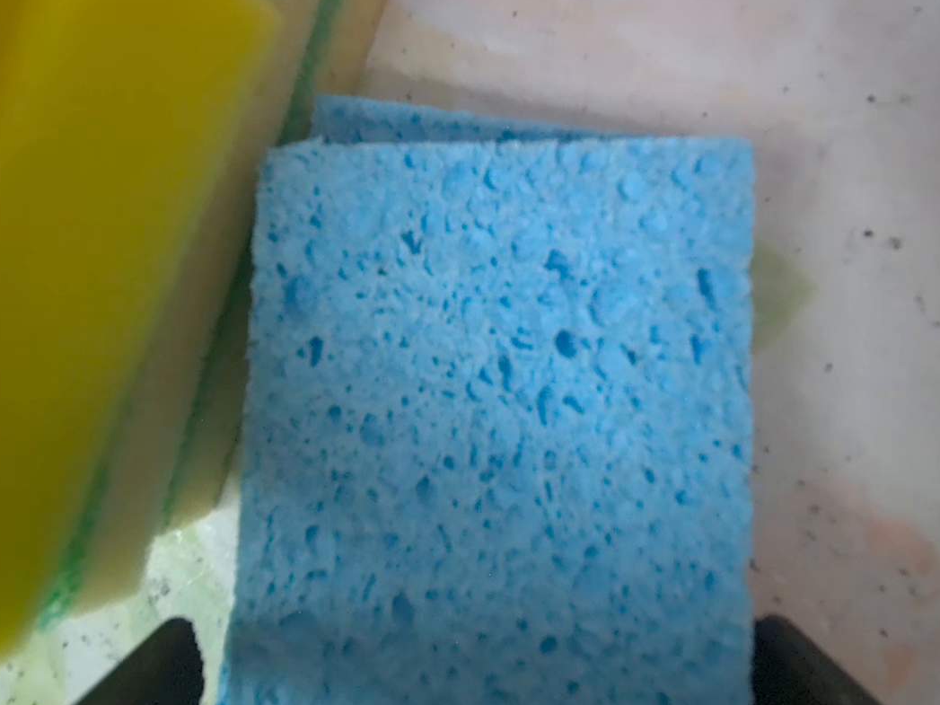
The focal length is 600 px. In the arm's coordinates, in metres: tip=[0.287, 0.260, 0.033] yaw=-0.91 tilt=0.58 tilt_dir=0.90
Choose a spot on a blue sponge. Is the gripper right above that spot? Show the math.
Blue sponge: at (492, 637)
Spot straight below the gripper: (465, 653)
Gap right in the picture ≈ 0.006 m
Gap up in the picture ≈ 0.006 m
Picture right, in the arm's axes = (cos(yaw), sin(yaw)) = (cos(-0.91), sin(-0.91)) = (0.614, -0.790)
Picture up, in the arm's axes = (-sin(yaw), cos(yaw)) = (0.790, 0.614)
Move = gap right × picture right + gap up × picture up = 0.006 × (0.614, -0.790) + 0.006 × (0.790, 0.614) = (0.008, -0.001) m
Target = tip + move = (0.287, 0.260) + (0.008, -0.001) = (0.295, 0.259) m
Distance to move = √(0.008² + (-0.001)²) = 0.008 m
Lined up (within 0.02 m)? 0.008 < 0.02, so yes
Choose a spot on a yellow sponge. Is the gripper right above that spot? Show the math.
Yellow sponge: at (139, 48)
Spot straight below the gripper: (465, 653)
Gap right in the picture ≈ -0.028 m
Gap up in the picture ≈ 0.072 m
Picture right, in the arm's axes = (cos(yaw), sin(yaw)) = (cos(-0.91), sin(-0.91)) = (0.614, -0.790)
Picture up, in the arm's axes = (-sin(yaw), cos(yaw)) = (0.790, 0.614)
Move = gap right × picture right + gap up × picture up = -0.028 × (0.614, -0.790) + 0.072 × (0.790, 0.614) = (0.040, 0.066) m
Target = tip + move = (0.287, 0.260) + (0.040, 0.066) = (0.327, 0.326) m
Distance to move = √(0.040² + 0.066²) = 0.077 m
Lined up (within 0.02 m)? 0.077 ≥ 0.02, so no
